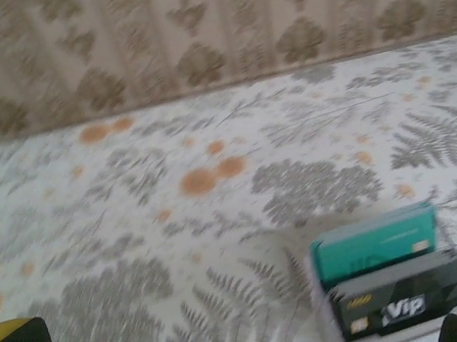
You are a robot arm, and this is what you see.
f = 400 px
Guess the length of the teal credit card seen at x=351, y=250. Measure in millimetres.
around 91 millimetres
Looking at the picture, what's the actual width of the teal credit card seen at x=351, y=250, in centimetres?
around 3.5 centimetres
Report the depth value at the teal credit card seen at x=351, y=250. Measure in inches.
around 10.8 inches
